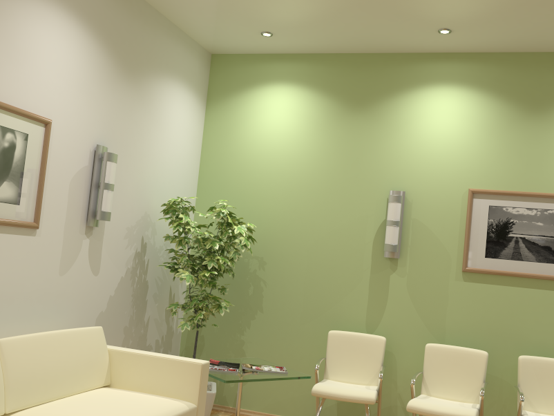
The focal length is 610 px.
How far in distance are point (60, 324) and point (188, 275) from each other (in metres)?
1.10

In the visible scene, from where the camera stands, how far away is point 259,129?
5779 millimetres

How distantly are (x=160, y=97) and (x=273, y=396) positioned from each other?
2.79m

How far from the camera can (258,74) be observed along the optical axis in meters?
5.84

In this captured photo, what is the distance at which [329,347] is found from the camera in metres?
5.11

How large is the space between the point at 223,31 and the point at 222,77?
648 mm

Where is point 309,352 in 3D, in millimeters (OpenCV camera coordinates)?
(291, 1282, 5389)

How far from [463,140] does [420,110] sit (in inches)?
18.1

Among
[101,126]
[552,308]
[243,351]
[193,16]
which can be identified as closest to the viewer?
[101,126]

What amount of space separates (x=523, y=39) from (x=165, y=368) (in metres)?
3.67

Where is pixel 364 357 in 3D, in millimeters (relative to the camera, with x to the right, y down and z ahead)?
(726, 1243, 5036)

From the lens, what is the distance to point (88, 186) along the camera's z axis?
438 centimetres

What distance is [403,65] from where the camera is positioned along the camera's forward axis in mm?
5390

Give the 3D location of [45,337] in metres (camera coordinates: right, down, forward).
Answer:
(-1.33, 0.75, 3.57)

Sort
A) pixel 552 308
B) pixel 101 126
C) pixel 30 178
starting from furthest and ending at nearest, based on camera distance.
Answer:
pixel 552 308, pixel 101 126, pixel 30 178

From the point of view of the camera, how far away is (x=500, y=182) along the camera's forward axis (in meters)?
5.01

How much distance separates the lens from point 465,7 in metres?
4.35

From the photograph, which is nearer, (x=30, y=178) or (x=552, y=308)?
(x=30, y=178)

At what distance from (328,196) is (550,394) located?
7.91ft

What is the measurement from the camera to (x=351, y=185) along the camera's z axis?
5.43 meters

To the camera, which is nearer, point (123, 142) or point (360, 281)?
point (123, 142)

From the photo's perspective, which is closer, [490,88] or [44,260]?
[44,260]

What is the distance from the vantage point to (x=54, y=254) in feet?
13.4
